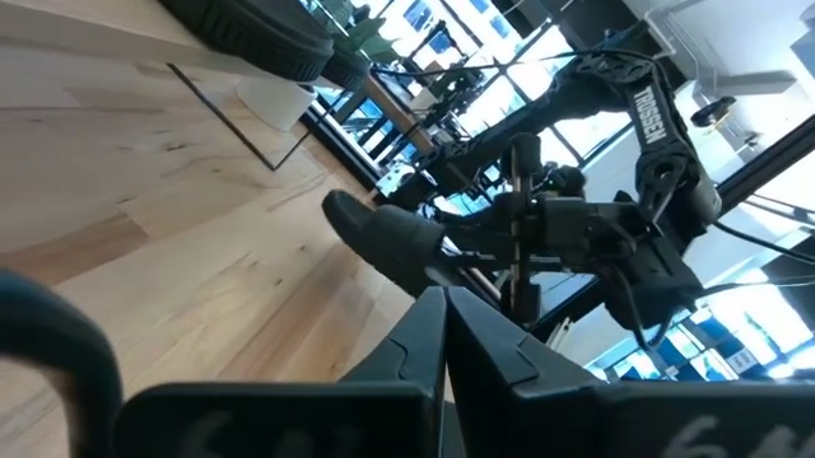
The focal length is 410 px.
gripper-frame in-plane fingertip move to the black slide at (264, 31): 8.4 cm left, then 8.0 cm up.
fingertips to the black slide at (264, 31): 17.4 cm.
